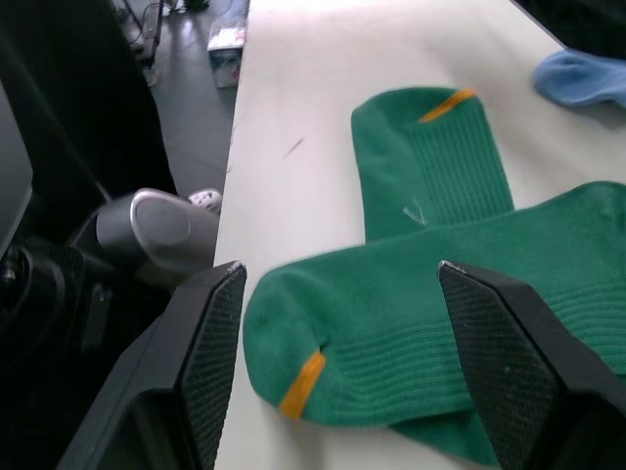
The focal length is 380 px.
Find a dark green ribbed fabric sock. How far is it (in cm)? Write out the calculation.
Location: (426, 173)
Edges: (359, 170), (494, 143)
Size in the image = √((494 - 359)² + (170 - 143)²) = 138 px
Physical size ≈ 7.4 cm
Depth = focal length · physical size / size in the image = 380 · 7.4 / 138 = 20.4 cm
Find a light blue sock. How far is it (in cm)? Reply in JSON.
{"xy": [572, 78], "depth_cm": 23.3}
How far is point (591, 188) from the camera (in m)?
0.177
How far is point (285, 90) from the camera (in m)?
0.268
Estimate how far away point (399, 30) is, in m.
0.296
